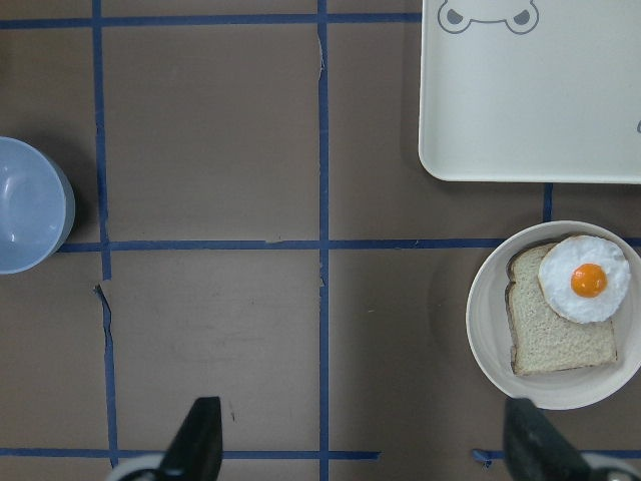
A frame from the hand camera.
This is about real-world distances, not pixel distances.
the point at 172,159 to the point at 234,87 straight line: 10.2cm
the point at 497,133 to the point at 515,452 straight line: 41.5cm
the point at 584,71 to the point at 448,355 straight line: 33.3cm
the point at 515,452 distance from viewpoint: 13.7cm
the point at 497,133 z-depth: 49.0cm
